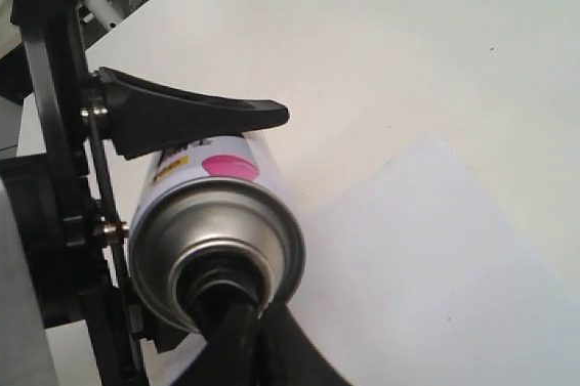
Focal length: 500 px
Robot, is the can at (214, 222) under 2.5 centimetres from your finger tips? no
